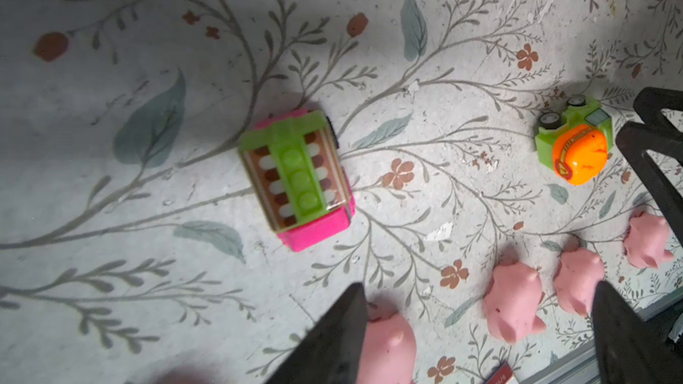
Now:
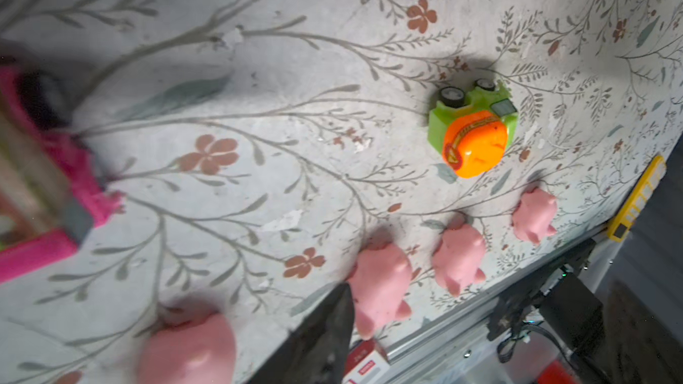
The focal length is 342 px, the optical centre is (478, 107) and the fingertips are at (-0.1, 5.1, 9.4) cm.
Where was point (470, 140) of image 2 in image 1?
[574, 151]
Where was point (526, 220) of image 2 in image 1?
[639, 244]
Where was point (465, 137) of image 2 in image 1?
[569, 150]
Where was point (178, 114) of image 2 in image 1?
[383, 143]
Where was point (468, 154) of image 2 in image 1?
[575, 164]
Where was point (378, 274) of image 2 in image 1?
[515, 283]
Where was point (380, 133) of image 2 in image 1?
[504, 155]
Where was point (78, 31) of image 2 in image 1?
[341, 92]
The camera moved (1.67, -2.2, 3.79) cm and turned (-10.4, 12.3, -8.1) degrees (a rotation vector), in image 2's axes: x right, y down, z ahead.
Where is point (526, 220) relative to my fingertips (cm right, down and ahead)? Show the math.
Match in image 1: (639, 244)
Lens distortion: small
With the camera's turn undone = (639, 244) rotated by (10.4, -12.3, 8.1) degrees = (536, 183)
Disparity in y = 183 − 220 = -37 px
Pixels from centre = 183 − 107 = 76 px
Depth = (focal length × move down − pixels from centre × move ahead) ÷ disparity = (342 × (-2.2) − 76 × 3.79) ÷ (-37) = (-752.4 − 288.04) ÷ (-37) = -1040.44 ÷ (-37) = 28.1 cm
Right of the camera ≈ 4.0 cm
Down from the camera ≈ 8.7 cm
Offset = (right, down, depth) − fingertips = (4.0, 8.7, 28.1) − (-0.1, 5.1, 9.4) = (4.1, 3.6, 18.7) cm
Would the fingertips close on that exact spot? no
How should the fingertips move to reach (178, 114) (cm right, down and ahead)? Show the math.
Match in image 1: (383, 143)
Lens distortion: small
With the camera's turn undone = (383, 143) rotated by (10.4, -12.3, 8.1) degrees = (297, 61)
Disparity in x = 297 − 178 = 119 px
Pixels from centre = 297 − 478 = -181 px
Depth = (focal length × move right − pixels from centre × move ahead) ÷ disparity = (342 × 1.67 − (-181) × 3.79) ÷ 119 = (571.14 − (-685.99)) ÷ 119 = 1257.13 ÷ 119 = 10.6 cm
Right of the camera = (x − centre x) × depth ÷ focal length = (178 − 478) × 10.6 ÷ 342 = -9.3 cm
Down from the camera = (y − centre y) × depth ÷ focal length = (114 − 107) × 10.6 ÷ 342 = 0.2 cm
Offset = (right, down, depth) − fingertips = (-9.3, 0.2, 10.6) − (-0.1, 5.1, 9.4) = (-9.2, -4.9, 1.2) cm
Would the fingertips close on that exact spot? no
